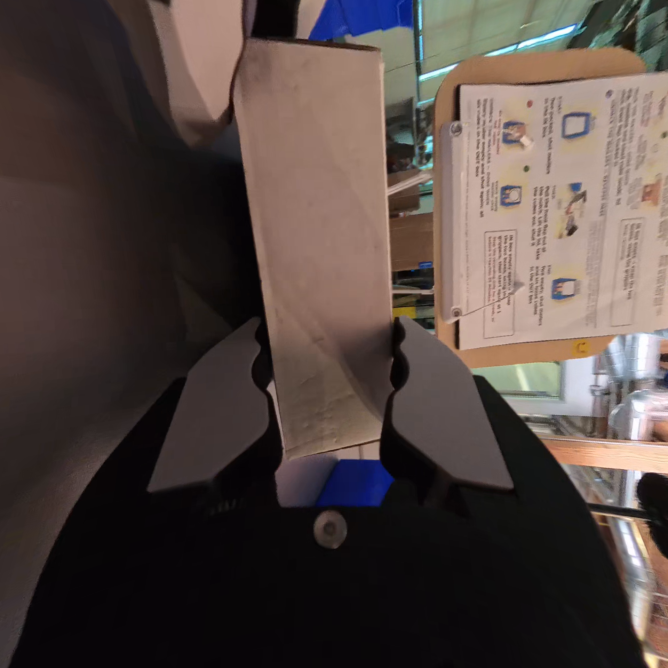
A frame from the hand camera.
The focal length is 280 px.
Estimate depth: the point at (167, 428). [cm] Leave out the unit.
7.4
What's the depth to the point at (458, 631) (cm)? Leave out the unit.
3.9
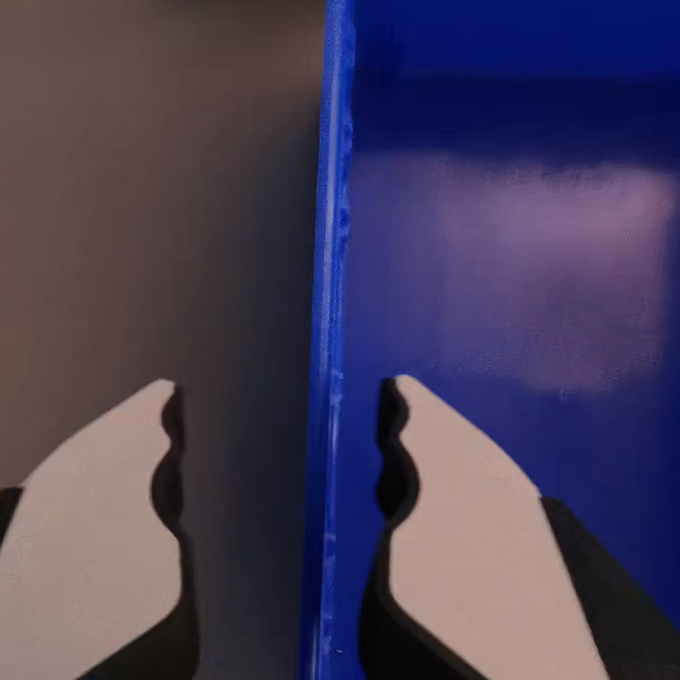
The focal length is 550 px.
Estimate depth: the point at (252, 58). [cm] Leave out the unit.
24.2
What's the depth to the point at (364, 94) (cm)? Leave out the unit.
24.4
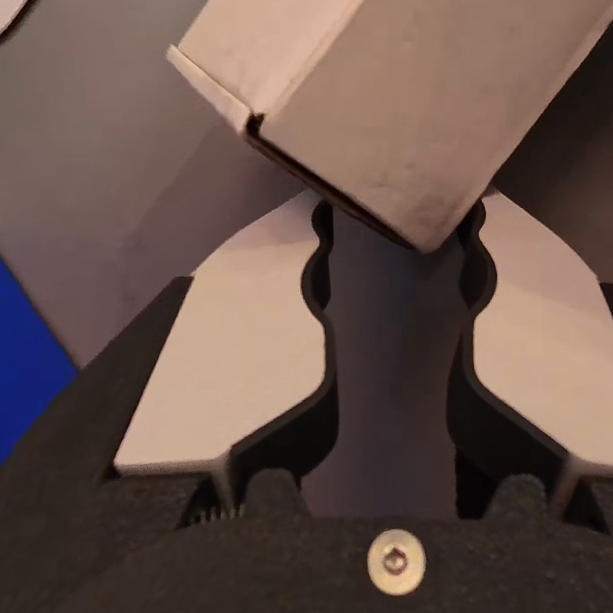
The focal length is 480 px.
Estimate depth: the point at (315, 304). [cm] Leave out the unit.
10.2
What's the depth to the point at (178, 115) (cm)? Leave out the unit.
22.1
